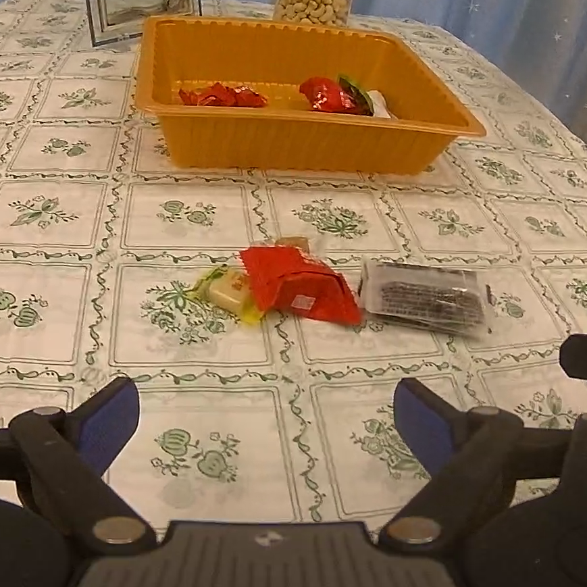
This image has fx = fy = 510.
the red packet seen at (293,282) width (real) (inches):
1.3
